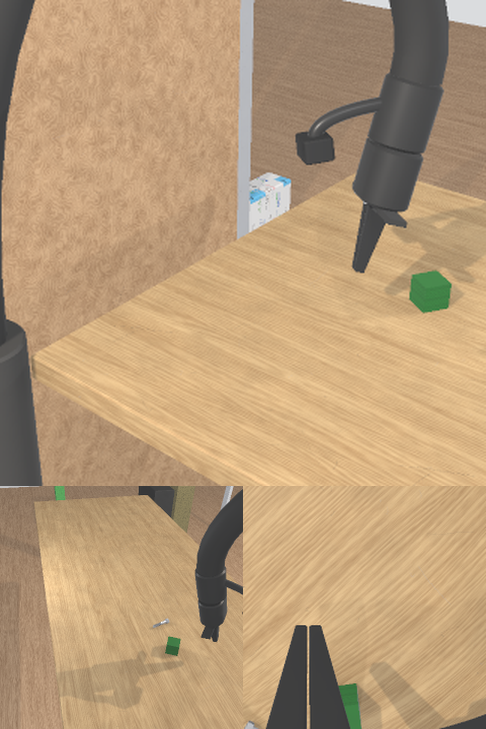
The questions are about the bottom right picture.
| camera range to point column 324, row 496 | 161 mm |
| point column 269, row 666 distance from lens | 194 mm |
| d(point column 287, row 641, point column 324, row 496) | 123 mm |
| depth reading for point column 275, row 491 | 155 mm |
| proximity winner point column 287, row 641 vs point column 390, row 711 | point column 287, row 641 |
